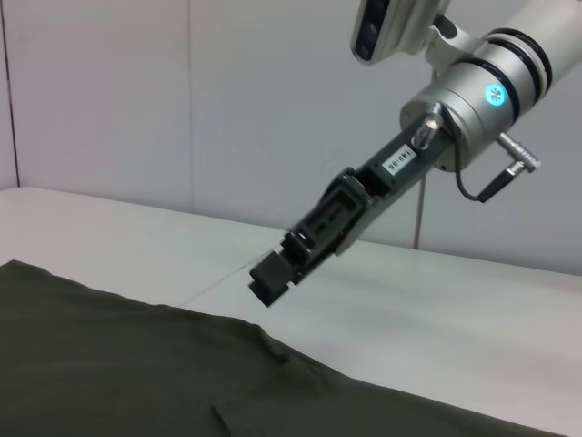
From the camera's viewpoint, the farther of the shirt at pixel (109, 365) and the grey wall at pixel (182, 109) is the grey wall.
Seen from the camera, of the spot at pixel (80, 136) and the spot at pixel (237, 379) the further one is the spot at pixel (80, 136).
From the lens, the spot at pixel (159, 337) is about 48.6 cm away.
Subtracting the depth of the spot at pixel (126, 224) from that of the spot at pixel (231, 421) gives -44.4 cm.
